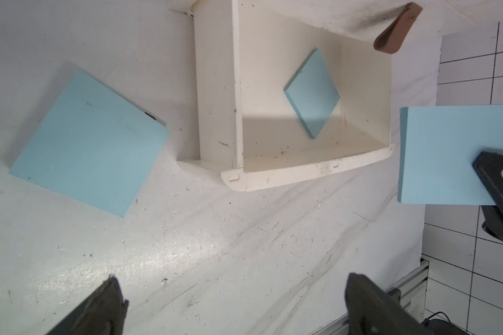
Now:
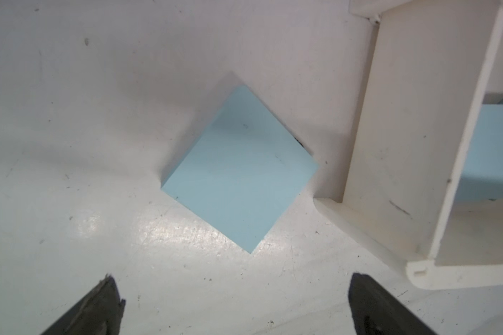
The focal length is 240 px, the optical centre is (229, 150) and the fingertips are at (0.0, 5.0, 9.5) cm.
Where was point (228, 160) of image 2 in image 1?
[78, 137]
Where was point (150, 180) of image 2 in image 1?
out of view
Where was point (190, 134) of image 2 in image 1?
[33, 119]
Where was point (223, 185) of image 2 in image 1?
[79, 160]
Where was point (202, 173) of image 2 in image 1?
[51, 152]
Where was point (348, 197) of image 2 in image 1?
[202, 152]
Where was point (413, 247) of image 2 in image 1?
[232, 166]
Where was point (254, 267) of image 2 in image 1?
[135, 233]
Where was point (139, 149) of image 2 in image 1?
out of view
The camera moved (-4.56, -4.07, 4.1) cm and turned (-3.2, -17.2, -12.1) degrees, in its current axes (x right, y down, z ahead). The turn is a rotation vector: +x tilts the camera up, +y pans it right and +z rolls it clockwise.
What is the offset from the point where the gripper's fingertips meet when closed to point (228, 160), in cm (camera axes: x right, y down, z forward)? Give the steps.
Match in image 1: (78, 137)
Lens distortion: small
Without the rotation = (78, 137) rotated by (3.2, 17.2, 12.1) degrees = (170, 105)
Shift in x = 170 - 228 = -58 px
Pixels from centre = 170 - 229 = -59 px
Depth = (focal length * move right - pixels from centre * move ahead) / shift = (240 * (-4.56) - (-59) * 4.1) / (-58) = (-1094.4 - (-241.9)) / (-58) = -852.5 / (-58) = 14.7 cm
Right of the camera = (x - centre x) * depth / focal length = (228 - 229) * 14.7 / 240 = -0.1 cm
Down from the camera = (y - centre y) * depth / focal length = (160 - 150) * 14.7 / 240 = 0.6 cm
From the fingertips = (right, down, depth) - fingertips = (-0.1, 0.6, 14.7) - (0.0, 5.0, 9.5) = (-0.1, -4.4, 5.2) cm
Between the fingers? no
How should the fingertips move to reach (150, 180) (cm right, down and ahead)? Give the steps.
Match in image 1: out of view, so can't triangulate
Estimated depth: about 14.5 cm
Right of the camera = (x - centre x) * depth / focal length = (150 - 229) * 14.5 / 240 = -4.8 cm
Down from the camera = (y - centre y) * depth / focal length = (180 - 150) * 14.5 / 240 = 1.8 cm
From the fingertips = (right, down, depth) - fingertips = (-4.8, 1.8, 14.5) - (0.0, 5.0, 9.5) = (-4.8, -3.2, 5.0) cm
Between the fingers? no
